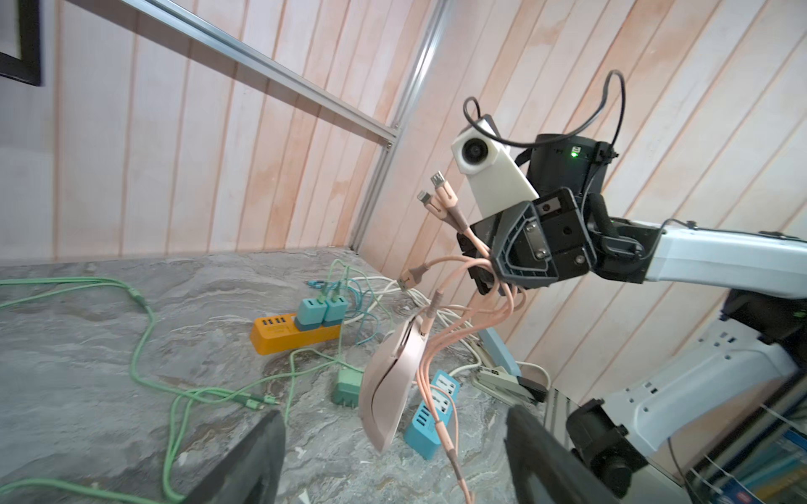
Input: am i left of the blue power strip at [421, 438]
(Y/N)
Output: Y.
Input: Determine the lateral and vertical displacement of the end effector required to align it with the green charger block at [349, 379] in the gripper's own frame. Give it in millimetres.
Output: 70 millimetres to the left; 254 millimetres down.
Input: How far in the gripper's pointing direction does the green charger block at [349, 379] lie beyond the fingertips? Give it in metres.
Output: 0.238 metres.
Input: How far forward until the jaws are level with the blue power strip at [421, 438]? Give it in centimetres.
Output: 18.2 centimetres.
